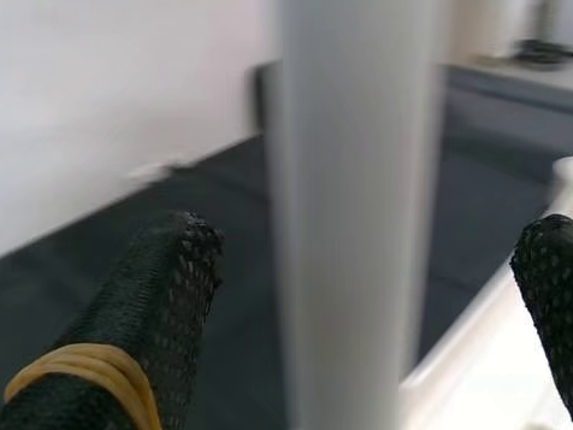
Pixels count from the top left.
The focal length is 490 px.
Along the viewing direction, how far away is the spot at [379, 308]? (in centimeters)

approx. 15 cm

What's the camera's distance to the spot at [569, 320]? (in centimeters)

approx. 8 cm

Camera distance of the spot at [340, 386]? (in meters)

approx. 0.17 m

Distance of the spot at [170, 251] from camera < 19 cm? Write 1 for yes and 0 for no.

1

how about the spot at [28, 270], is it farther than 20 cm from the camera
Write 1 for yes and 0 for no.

1

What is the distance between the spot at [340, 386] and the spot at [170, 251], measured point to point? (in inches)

approx. 4 in

